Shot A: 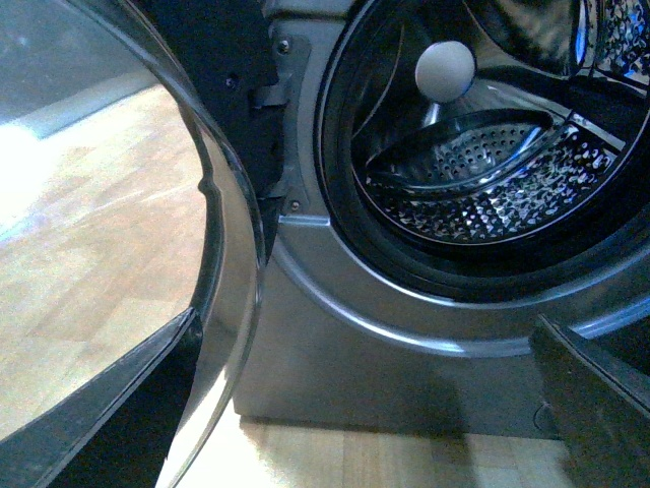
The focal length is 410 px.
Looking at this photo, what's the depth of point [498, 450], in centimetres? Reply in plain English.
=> Roughly 61.7 cm.
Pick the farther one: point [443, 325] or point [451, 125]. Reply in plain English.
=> Point [451, 125] lies farther out.
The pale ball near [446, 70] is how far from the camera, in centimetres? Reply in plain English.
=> Around 72.7 cm.
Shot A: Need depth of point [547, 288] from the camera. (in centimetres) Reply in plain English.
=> Looks like 47.0 cm.
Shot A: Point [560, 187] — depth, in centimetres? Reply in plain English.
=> It's roughly 68.6 cm from the lens.
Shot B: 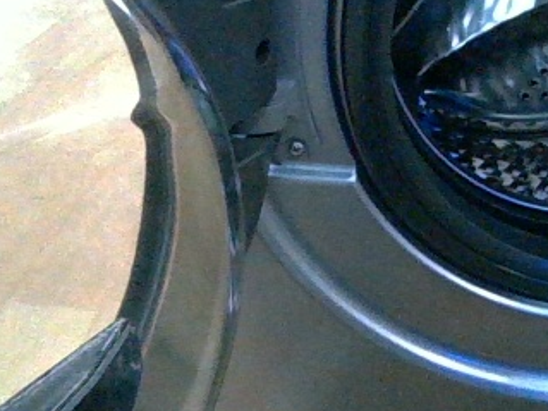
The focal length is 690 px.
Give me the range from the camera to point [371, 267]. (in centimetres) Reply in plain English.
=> Somewhere near 46.0 cm.
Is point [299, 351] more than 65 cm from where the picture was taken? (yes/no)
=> No.
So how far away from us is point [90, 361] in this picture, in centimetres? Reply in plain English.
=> Close to 8.8 cm.
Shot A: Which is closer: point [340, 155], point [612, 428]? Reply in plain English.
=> Point [612, 428] is closest.
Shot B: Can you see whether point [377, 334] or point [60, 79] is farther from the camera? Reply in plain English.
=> Point [377, 334] sits farther back.
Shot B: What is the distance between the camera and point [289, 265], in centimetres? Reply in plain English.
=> Close to 45.9 cm.
